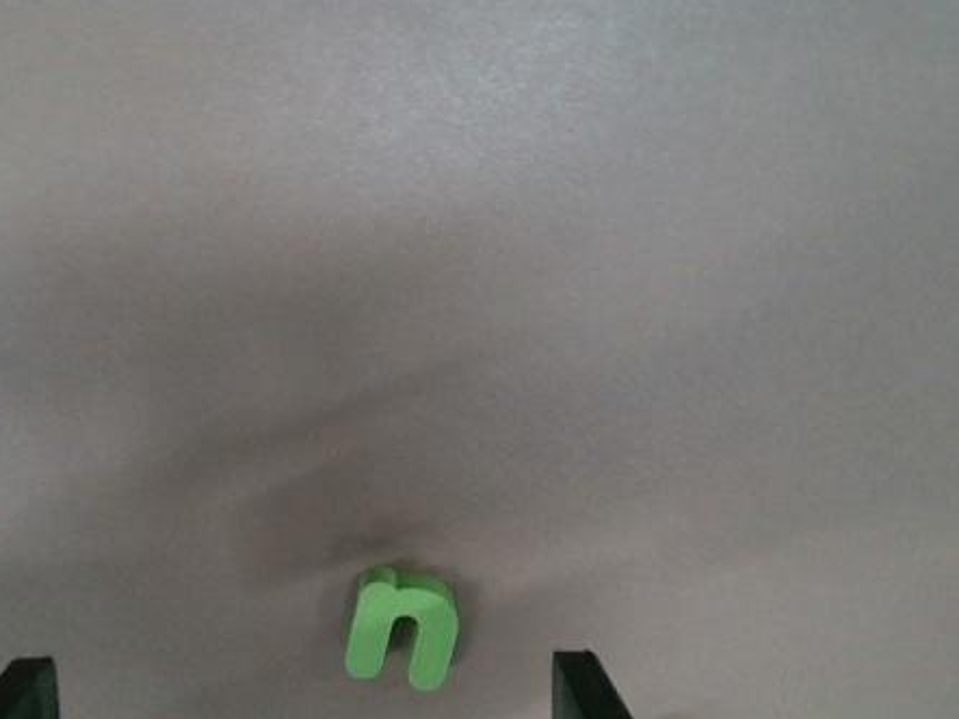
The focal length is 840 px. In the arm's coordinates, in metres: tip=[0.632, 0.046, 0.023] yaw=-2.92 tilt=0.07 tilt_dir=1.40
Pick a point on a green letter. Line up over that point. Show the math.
Green letter: pixel (388, 596)
Where the gripper would land: (317, 597)
Gap right in the picture ≈ 0.016 m
Gap up in the picture ≈ 0.003 m
Picture right, in the arm's axes = (cos(yaw), sin(yaw)) = (cos(-2.92), sin(-2.92)) = (-0.976, -0.220)
Picture up, in the arm's axes = (-sin(yaw), cos(yaw)) = (0.220, -0.976)
Move = gap right * picture right + gap up * picture up = 0.016 * (-0.976, -0.220) + 0.003 * (0.220, -0.976) = (-0.015, -0.006) m
Goal = tip + move = (0.632, 0.046) + (-0.015, -0.006) = (0.617, 0.040) m
Distance to move = sqrt((-0.015)^2 + (-0.006)^2) = 0.016 m
Lined up before moving (within 0.02 m)? 0.016 < 0.02, so yes
